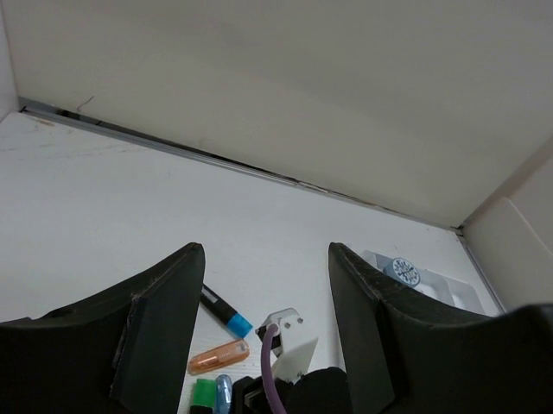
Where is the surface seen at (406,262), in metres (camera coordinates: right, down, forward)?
(0.249, 0.099, 0.657)

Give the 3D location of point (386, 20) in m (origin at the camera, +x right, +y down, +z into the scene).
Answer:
(0.192, -0.343, 0.598)

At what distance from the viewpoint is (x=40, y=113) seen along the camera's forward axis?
0.635 meters

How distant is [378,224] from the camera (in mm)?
843

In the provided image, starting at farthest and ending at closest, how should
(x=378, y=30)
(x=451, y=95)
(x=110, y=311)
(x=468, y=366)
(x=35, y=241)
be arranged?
(x=451, y=95), (x=378, y=30), (x=35, y=241), (x=110, y=311), (x=468, y=366)

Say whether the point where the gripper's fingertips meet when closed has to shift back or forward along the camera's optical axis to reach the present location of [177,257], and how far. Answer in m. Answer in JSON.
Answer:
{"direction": "back", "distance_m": 0.027}

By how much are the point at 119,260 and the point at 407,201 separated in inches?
29.09

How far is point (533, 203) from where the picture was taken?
86.3 centimetres

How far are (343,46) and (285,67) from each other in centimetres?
11.3

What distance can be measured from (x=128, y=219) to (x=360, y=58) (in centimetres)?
51.5

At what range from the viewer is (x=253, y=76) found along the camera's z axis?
64.8 cm

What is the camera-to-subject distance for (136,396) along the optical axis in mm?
80

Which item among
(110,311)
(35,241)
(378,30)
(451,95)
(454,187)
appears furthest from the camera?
(454,187)

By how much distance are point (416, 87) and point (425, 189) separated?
0.307 meters

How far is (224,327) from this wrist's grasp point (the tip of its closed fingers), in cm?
38.6

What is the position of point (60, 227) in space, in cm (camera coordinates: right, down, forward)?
(-32.3, 2.3, 49.4)

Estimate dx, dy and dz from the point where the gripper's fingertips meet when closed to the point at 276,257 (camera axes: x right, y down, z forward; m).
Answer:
(0.001, 0.069, 0.480)

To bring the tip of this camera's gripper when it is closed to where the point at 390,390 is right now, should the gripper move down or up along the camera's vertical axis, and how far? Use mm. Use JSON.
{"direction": "down", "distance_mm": 20}

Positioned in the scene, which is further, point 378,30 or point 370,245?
point 370,245

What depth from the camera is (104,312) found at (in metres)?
0.073

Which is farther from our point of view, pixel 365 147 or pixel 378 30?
pixel 365 147

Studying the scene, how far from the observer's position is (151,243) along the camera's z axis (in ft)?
1.773

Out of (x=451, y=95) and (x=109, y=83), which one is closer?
(x=109, y=83)

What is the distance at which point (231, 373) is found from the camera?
0.455 metres

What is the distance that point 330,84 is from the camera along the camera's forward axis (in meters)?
0.674

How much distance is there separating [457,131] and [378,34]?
12.66 inches

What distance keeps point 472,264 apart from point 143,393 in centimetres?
98.8
